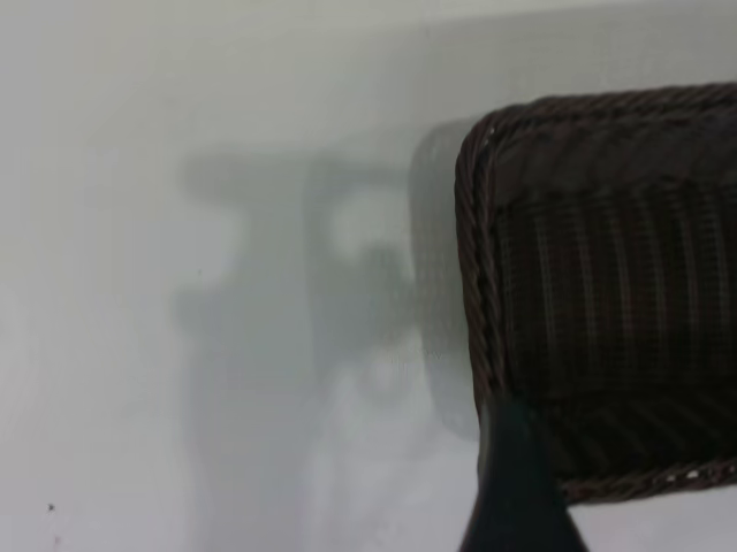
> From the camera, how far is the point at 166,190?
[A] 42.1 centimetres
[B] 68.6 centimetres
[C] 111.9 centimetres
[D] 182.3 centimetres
A
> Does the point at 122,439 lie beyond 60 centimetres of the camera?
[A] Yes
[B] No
B
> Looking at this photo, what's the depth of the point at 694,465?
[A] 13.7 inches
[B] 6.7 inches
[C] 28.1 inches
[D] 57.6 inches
A
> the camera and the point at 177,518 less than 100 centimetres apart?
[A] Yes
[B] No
A
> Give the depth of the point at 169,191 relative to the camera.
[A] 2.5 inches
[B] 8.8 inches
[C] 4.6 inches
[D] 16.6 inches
D
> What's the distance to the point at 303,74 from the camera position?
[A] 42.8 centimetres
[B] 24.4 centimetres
A
